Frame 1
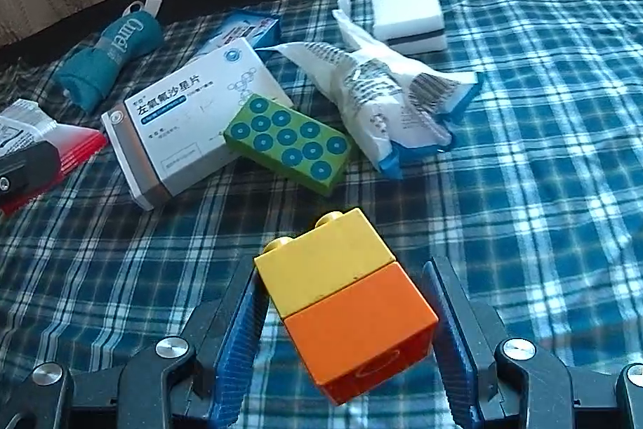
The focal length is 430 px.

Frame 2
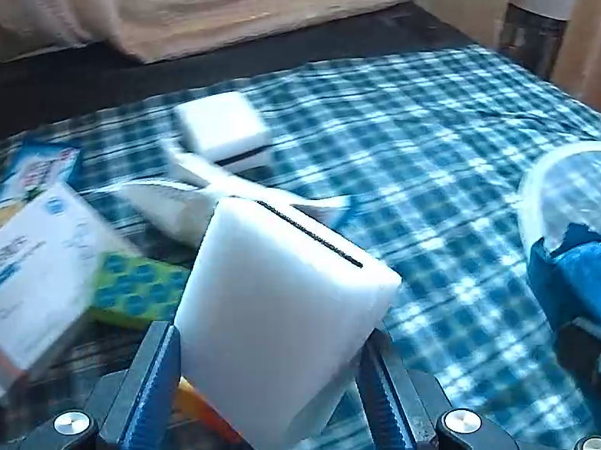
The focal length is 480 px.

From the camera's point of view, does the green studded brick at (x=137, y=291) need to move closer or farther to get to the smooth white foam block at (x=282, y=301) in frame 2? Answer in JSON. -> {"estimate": "closer"}
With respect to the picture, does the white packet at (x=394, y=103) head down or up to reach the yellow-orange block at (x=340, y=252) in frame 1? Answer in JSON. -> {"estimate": "down"}
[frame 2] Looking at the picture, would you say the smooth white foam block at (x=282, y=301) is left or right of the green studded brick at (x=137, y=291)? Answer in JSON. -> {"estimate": "right"}
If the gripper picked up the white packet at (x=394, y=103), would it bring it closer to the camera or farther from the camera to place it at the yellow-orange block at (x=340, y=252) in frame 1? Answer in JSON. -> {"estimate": "closer"}
